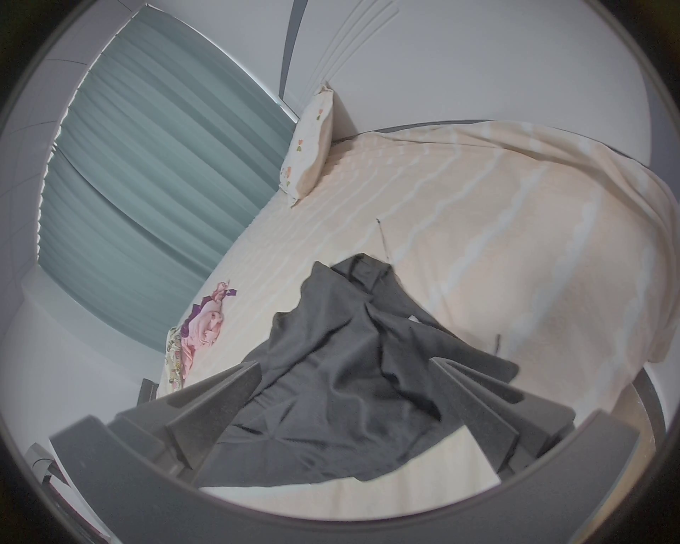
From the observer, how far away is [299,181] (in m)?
0.579

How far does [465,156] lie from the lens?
0.233 meters

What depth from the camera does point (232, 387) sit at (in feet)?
0.208

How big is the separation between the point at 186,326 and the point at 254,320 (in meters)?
0.464

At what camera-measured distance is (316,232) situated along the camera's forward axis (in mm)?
395

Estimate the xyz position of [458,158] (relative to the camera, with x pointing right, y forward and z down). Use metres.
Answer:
(0.198, 0.239, -0.187)

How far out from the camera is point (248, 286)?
0.503 meters

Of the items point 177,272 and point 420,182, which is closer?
point 420,182

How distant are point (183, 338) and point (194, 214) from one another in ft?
4.007

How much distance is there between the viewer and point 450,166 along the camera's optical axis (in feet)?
0.797

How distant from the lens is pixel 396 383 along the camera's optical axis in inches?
5.24

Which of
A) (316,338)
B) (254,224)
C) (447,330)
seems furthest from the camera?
(254,224)

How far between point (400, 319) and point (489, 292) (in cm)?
8.2

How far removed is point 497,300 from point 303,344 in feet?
0.666

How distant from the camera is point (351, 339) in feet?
0.572

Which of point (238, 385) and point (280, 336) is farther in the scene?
point (280, 336)

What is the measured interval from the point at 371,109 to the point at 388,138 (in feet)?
0.405

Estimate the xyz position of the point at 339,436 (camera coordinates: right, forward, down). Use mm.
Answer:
(0, 130, 147)

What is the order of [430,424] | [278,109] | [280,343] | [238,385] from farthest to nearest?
[278,109], [280,343], [430,424], [238,385]

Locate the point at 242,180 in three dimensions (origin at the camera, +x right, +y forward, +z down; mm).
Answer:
(-797, 1318, -760)

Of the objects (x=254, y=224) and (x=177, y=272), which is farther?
(x=177, y=272)

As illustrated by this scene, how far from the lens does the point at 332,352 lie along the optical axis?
182 millimetres

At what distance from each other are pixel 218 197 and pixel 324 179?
124.0 cm
